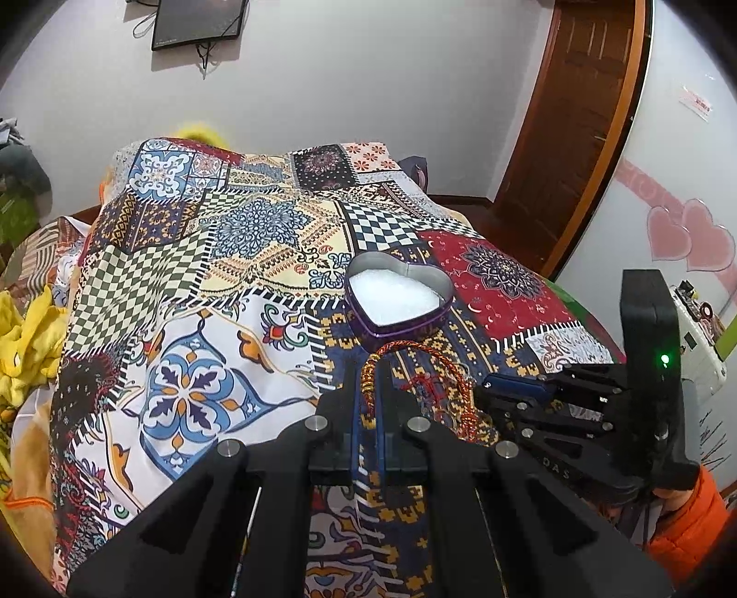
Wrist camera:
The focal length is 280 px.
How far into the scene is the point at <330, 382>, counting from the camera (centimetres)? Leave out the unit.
20.2
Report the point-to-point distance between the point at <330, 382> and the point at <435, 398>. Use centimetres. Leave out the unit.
8.0
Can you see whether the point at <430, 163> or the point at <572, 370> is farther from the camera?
point at <430, 163>
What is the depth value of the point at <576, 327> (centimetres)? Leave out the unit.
27.5
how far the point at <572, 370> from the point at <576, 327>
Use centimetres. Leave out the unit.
14.0
